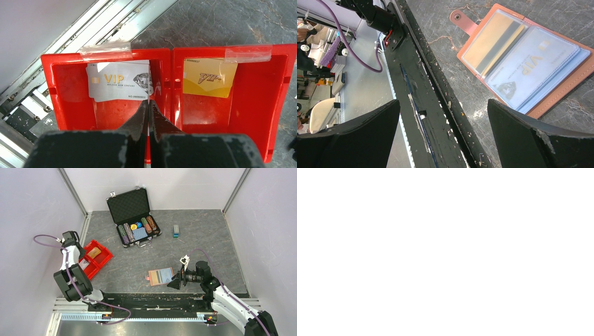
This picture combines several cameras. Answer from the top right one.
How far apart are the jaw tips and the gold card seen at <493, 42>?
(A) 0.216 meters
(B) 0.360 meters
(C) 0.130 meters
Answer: C
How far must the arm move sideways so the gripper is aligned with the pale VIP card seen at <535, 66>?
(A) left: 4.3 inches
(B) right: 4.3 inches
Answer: B
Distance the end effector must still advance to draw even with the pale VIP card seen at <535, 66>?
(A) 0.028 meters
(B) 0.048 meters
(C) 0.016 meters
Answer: B
